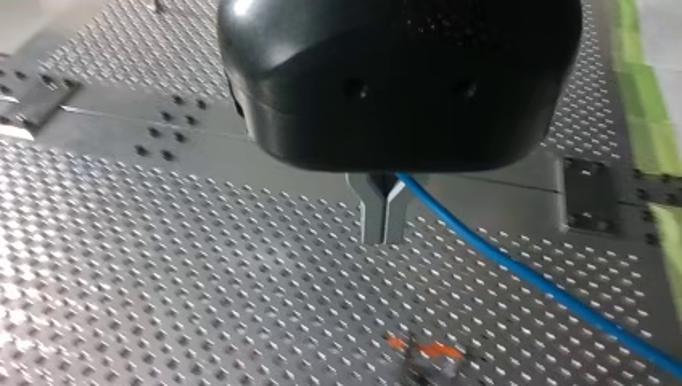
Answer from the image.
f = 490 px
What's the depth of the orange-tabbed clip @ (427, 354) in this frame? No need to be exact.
Estimated at 393 millimetres.
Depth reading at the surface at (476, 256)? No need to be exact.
Somewhere near 454 millimetres.
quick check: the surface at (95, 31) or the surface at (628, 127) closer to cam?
It's the surface at (628, 127).
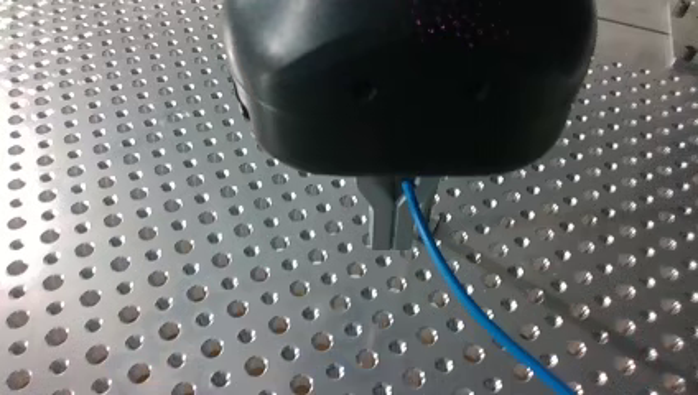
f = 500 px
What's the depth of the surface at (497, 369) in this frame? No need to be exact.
Estimated at 206 millimetres.
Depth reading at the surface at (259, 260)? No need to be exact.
Somewhere near 236 millimetres.
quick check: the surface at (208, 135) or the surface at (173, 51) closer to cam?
It's the surface at (208, 135).
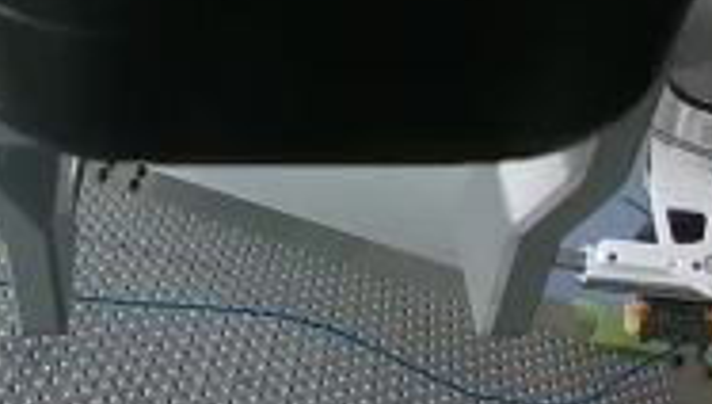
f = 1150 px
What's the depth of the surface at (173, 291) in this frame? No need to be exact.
Estimated at 889 millimetres.
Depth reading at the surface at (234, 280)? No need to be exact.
Somewhere near 935 millimetres.
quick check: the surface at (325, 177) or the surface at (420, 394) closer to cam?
It's the surface at (420, 394).
